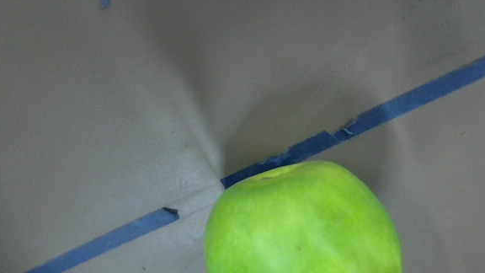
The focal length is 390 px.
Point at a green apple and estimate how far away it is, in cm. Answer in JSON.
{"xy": [301, 246], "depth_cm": 13.8}
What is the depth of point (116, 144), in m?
0.188
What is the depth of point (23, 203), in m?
0.199
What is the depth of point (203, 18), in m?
0.166
